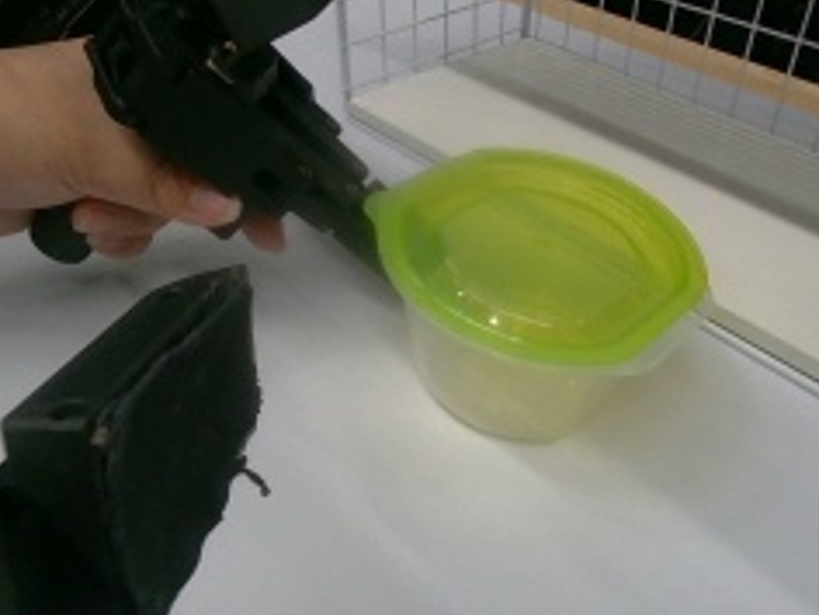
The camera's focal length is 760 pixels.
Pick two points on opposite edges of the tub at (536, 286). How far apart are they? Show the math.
True size ≈ 10.0 cm
Opposite edges: (506, 151), (591, 408)
Size in the image = √((591 - 506)² + (408 - 151)²) = 271 px
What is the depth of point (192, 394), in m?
0.078
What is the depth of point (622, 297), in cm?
23.9
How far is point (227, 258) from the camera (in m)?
0.339
